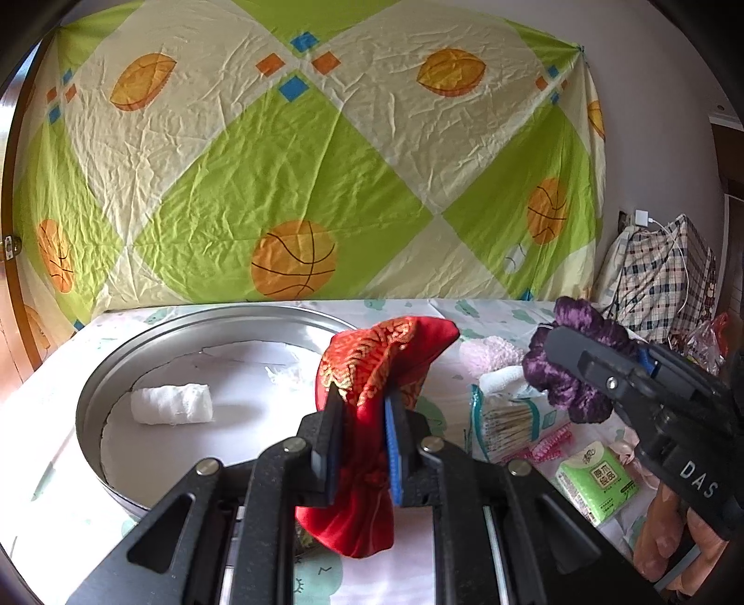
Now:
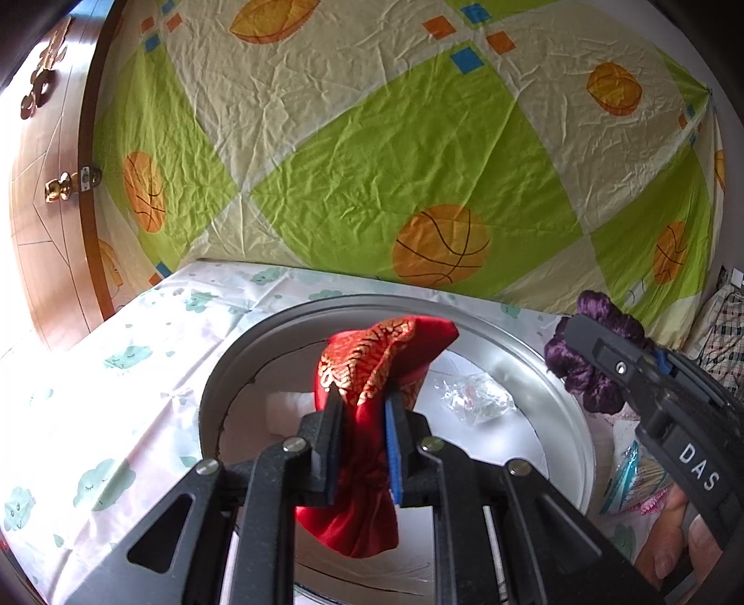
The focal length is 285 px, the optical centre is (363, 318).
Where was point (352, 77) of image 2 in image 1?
[199, 128]
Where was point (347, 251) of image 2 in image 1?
[214, 281]
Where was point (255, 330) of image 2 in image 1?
[122, 350]
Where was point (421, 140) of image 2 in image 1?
[256, 171]
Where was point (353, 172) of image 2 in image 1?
[207, 211]
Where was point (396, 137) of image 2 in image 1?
[236, 173]
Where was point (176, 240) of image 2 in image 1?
[84, 297]
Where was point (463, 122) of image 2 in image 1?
[292, 145]
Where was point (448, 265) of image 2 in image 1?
[302, 276]
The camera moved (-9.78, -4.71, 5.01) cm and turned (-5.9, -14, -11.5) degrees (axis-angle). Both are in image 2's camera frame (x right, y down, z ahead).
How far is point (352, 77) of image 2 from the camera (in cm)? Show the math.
Same point in image 1: (199, 128)
Lens distortion: too large to triangulate
Depth by eye ≈ 28.2 cm
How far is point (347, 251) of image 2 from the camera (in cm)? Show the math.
Same point in image 1: (214, 281)
Lens distortion: too large to triangulate
Depth by eye ≈ 43.1 cm
